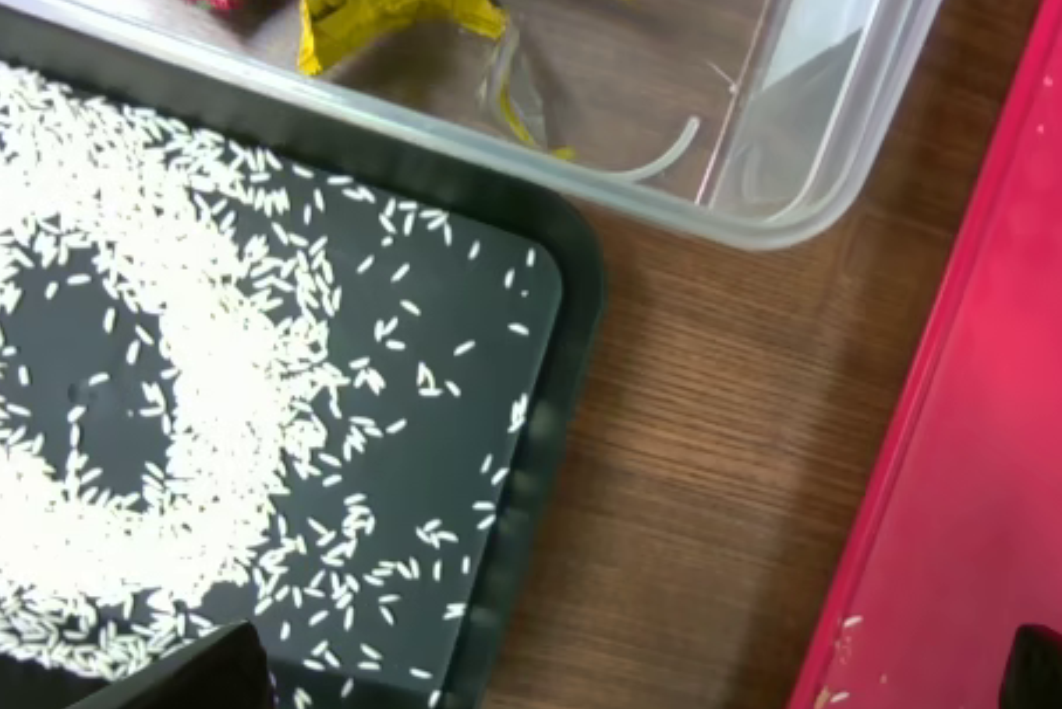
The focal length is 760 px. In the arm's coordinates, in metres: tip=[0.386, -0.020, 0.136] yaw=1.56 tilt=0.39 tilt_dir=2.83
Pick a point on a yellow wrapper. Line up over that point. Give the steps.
Yellow wrapper: pixel (347, 22)
Spot straight below the gripper: (585, 462)
Offset right in the picture: about -0.058 m
Offset up in the picture: about 0.114 m
Picture right, in the arm's axes = (cos(yaw), sin(yaw)) = (cos(1.56), sin(1.56)) = (0.011, 1.000)
Picture up, in the arm's axes = (-sin(yaw), cos(yaw)) = (-1.000, 0.011)
Move = offset right * picture right + offset up * picture up = -0.058 * (0.011, 1.000) + 0.114 * (-1.000, 0.011) = (-0.115, -0.057) m
Goal = tip + move = (0.386, -0.020) + (-0.115, -0.057) = (0.271, -0.077) m
Distance to move = sqrt((-0.115)^2 + (-0.057)^2) = 0.128 m
Lined up before the move (within 0.02 m)? 0.128 >= 0.02, so no
